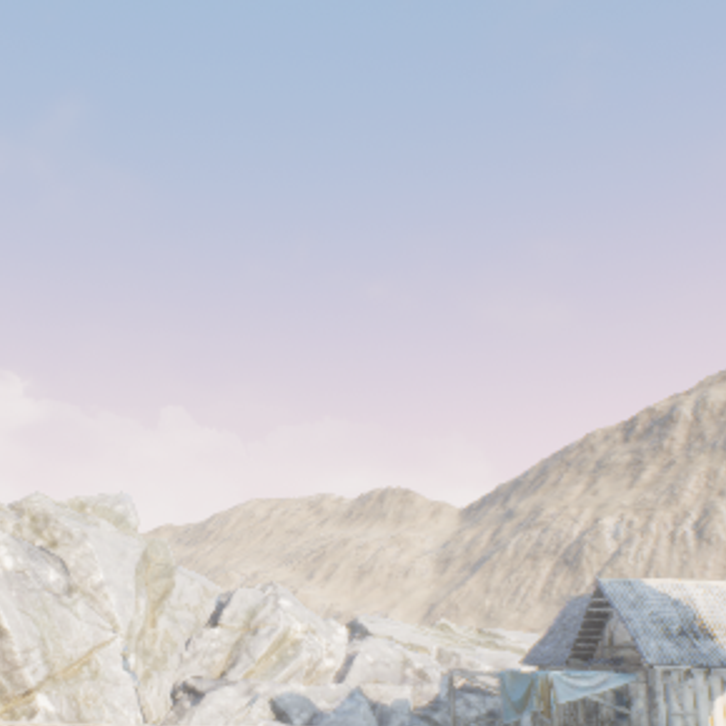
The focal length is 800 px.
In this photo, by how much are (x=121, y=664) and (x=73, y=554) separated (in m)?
6.57

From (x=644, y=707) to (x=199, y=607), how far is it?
74.4 ft

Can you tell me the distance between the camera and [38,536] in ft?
125

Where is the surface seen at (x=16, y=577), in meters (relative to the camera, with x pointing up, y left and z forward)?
(-9.62, 15.63, 33.03)

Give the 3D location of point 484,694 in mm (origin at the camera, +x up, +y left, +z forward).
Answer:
(-16655, -5950, 39682)

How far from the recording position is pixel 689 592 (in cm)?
3066

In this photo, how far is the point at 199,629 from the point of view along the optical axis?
132ft

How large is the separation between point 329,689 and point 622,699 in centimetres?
1283

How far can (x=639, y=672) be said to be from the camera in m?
28.2

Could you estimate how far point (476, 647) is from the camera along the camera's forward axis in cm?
5110

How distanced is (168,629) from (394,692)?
11602 mm

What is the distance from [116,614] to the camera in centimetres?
3538

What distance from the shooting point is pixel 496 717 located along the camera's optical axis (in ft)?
122

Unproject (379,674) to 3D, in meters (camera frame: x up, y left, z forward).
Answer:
(-16.02, -0.85, 39.86)

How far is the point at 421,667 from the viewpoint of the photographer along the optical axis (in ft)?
136

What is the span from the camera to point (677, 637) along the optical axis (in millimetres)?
28449
